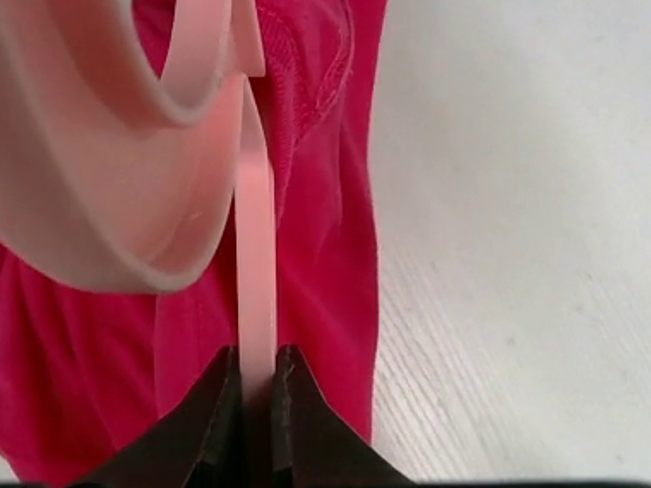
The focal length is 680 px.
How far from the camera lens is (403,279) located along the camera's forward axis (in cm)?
37.6

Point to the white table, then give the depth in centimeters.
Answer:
(593, 201), 40.0 centimeters

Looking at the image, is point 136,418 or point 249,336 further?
point 136,418

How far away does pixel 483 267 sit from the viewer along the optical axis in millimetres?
383

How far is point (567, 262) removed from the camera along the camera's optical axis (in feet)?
1.282

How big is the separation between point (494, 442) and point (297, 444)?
30.4 cm

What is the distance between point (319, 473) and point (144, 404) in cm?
26.3

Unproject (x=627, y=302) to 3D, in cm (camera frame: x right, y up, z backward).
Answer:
(17.1, -3.3, -39.2)

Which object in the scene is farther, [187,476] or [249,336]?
[249,336]

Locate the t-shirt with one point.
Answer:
[319, 64]

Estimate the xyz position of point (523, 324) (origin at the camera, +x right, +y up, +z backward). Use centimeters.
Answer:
(10.9, -4.5, -38.1)

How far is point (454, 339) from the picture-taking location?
37.4 cm

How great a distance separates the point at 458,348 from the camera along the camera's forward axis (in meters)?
0.373

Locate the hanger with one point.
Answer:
(28, 115)

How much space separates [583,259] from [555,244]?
0.059ft

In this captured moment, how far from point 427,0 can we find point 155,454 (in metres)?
0.374

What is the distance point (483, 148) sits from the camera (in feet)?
1.300

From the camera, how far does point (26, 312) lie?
321mm

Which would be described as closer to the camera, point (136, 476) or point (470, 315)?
point (136, 476)

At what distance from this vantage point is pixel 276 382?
0.117m
